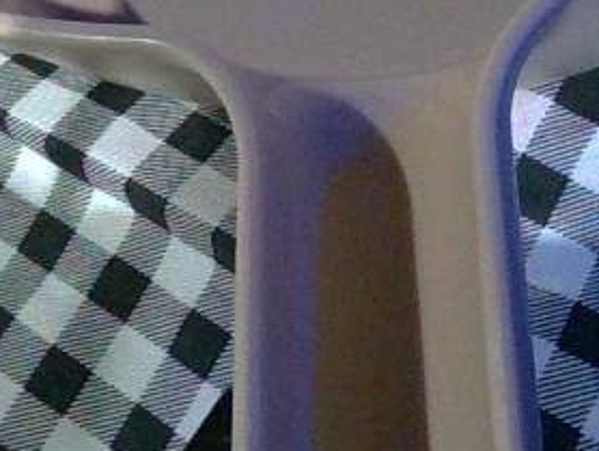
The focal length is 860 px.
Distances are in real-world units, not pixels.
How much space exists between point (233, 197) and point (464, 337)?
0.266 ft

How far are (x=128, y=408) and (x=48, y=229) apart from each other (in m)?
0.041

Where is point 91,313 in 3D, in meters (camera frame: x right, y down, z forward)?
(-0.040, 0.017, 0.166)

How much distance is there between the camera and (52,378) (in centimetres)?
16.3

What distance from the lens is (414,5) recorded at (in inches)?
6.27

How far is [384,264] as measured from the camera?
0.318ft

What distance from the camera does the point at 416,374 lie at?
0.299 feet

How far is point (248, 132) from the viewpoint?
0.092 metres

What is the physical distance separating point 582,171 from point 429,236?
7.2 centimetres

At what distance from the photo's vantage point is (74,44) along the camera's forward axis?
0.104 m

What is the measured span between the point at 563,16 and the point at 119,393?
10.8 centimetres

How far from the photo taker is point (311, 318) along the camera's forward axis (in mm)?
95

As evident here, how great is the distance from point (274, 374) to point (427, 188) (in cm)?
2.8

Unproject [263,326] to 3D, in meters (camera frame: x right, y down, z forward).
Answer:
(-0.003, 0.010, 0.083)

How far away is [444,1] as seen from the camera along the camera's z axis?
158 mm

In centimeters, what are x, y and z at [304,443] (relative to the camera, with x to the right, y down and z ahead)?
(0.1, 2.2, 8.7)

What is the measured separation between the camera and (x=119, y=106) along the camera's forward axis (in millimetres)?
172
